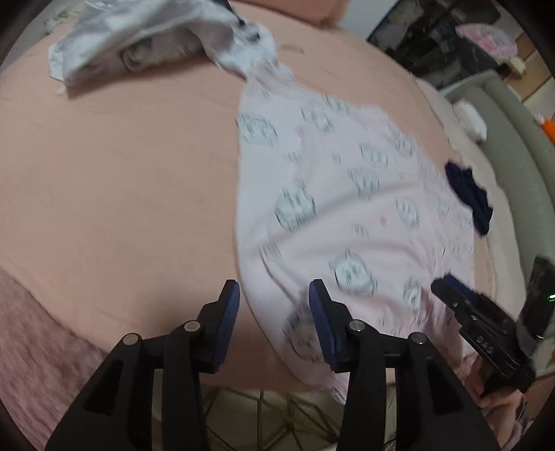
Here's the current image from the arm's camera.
What's the 3D distance the point at (371, 234) to the bed at (103, 173)?
[A] 25.6 centimeters
[B] 12.5 centimeters
A

Could you tell me how far apart the point at (190, 306) and the point at (388, 180) really are?
[A] 26.8 centimeters
[B] 39.8 centimeters
A

Please report the distance between the lens and the bed at (103, 173).
[A] 22.9 centimeters
[B] 13.1 centimeters
B

Which has the lower depth value, the point at (371, 234) or the point at (449, 193)?
[A] the point at (371, 234)
[B] the point at (449, 193)
A

Could you tell me how far apart the point at (419, 313) and the point at (449, 193) really are?
[A] 32.2 centimeters
[B] 21.9 centimeters
A

depth of the point at (388, 180) relative to the point at (162, 281), how much more
[A] 12.1 centimeters
[B] 25.4 centimeters
A

depth of the point at (409, 148)
[A] 18.2 centimeters
[B] 32.5 centimeters
B

I want to know how far the point at (419, 313) is from the camera.
[A] 31.8 centimeters
[B] 19.3 centimeters
B

